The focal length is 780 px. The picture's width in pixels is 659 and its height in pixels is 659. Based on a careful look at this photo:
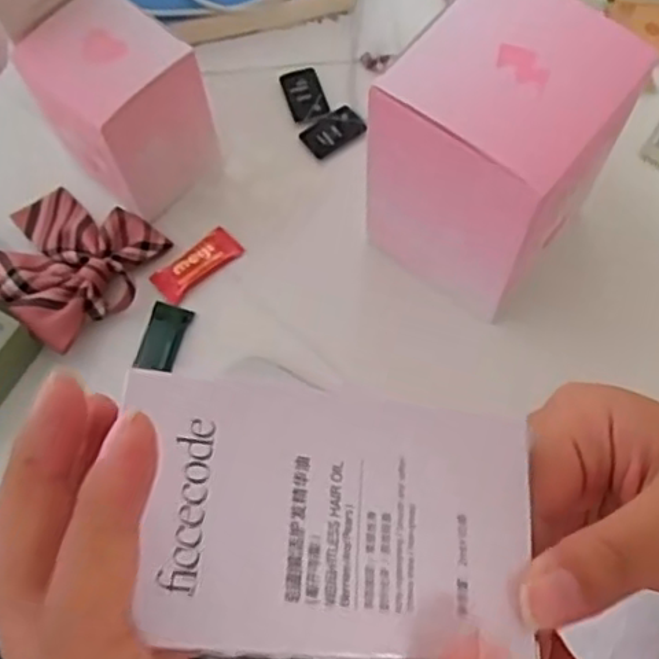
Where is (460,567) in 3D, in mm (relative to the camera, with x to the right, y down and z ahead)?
(31, 56, 179)

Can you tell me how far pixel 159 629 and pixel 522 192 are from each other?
12.24 inches

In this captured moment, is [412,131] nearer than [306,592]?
No

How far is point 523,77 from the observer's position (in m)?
0.42

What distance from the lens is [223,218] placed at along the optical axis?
588 mm

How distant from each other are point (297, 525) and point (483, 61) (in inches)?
12.93

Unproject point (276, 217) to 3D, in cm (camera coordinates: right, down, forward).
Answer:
(-3.9, -8.4, 59.1)

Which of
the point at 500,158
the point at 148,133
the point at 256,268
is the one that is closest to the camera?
the point at 500,158

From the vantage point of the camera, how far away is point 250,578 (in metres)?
0.17

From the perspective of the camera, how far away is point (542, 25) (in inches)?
17.16

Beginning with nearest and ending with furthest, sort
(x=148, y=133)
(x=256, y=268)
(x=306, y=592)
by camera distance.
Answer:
(x=306, y=592) < (x=148, y=133) < (x=256, y=268)

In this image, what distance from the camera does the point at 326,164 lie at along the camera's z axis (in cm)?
60.3

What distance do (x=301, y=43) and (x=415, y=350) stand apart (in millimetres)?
283

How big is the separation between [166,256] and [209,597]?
43.5 centimetres

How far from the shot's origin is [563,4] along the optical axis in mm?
443

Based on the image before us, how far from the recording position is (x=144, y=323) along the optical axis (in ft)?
1.83

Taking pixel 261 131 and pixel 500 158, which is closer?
pixel 500 158

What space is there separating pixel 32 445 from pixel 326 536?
67 millimetres

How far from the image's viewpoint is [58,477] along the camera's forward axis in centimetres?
16.6

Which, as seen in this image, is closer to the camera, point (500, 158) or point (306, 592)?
point (306, 592)

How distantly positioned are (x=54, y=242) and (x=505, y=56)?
0.34 meters

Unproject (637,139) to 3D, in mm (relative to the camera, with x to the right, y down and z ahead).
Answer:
(242, -149, 605)

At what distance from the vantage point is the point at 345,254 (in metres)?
0.58
